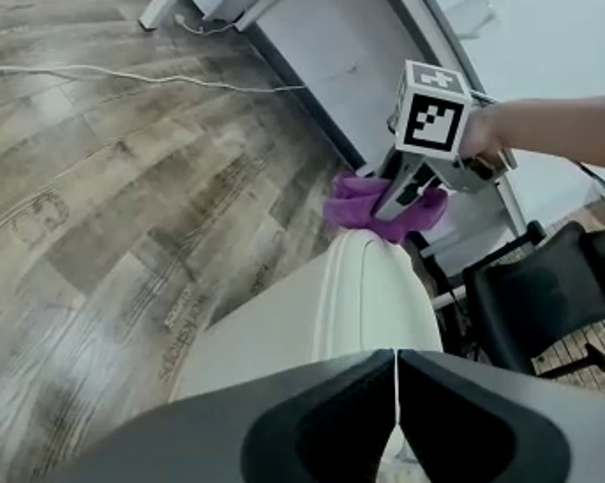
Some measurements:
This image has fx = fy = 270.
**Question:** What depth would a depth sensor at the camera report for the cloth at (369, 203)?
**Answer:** 0.340 metres

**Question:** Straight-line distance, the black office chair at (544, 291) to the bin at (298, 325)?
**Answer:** 1.251 metres

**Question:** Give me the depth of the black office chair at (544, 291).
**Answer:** 0.884 metres

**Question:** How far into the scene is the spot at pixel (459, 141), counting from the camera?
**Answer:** 0.217 metres

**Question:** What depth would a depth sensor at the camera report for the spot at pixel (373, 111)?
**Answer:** 1.408 metres

